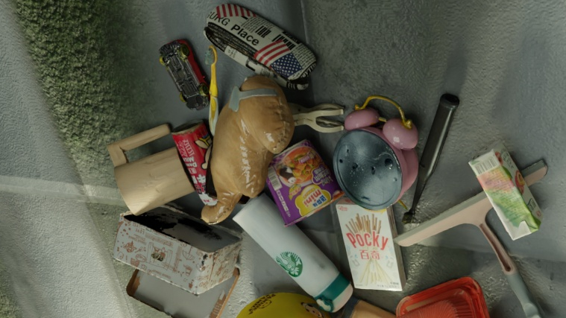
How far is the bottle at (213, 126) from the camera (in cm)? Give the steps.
Edges: (216, 78), (207, 204)
True span: about 19.1 cm
Span in the image = sqrt((216 - 207)^2 + (204 - 78)^2) = 126 px
Focal length: about 680 px
Distance = focal length * true span / span in the image = 680 * 19.1 / 126 = 103.1 cm
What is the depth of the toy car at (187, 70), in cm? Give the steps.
Edges: (170, 42), (202, 109)
True span: about 11.2 cm
Span in the image = sqrt((202 - 170)^2 + (109 - 42)^2) = 74 px
Distance = focal length * true span / span in the image = 680 * 11.2 / 74 = 102.9 cm
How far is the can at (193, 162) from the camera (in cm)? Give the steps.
Edges: (185, 125), (215, 204)
True span: about 13.5 cm
Span in the image = sqrt((215 - 185)^2 + (204 - 125)^2) = 85 px
Distance = focal length * true span / span in the image = 680 * 13.5 / 85 = 108.0 cm
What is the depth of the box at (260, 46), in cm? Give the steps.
Edges: (208, 15), (311, 73)
True span: about 16.0 cm
Span in the image = sqrt((311 - 208)^2 + (73 - 15)^2) = 118 px
Distance = focal length * true span / span in the image = 680 * 16.0 / 118 = 92.2 cm
